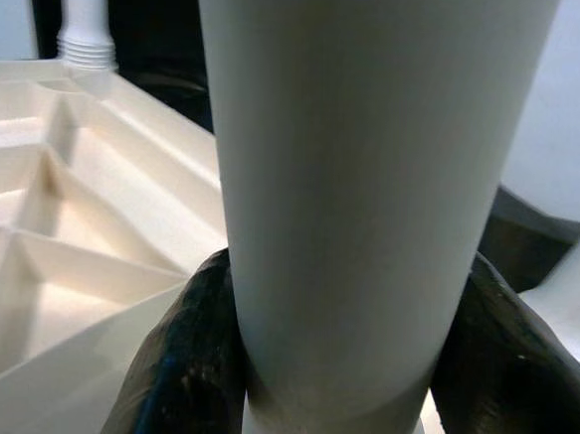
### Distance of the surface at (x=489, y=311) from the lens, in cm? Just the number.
6.2

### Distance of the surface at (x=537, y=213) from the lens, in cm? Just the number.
44.7

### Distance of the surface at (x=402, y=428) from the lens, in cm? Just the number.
7.0

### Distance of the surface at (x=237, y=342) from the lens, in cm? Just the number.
6.7

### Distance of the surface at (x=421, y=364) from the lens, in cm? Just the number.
6.3

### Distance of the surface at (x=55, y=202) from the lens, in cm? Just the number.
27.6

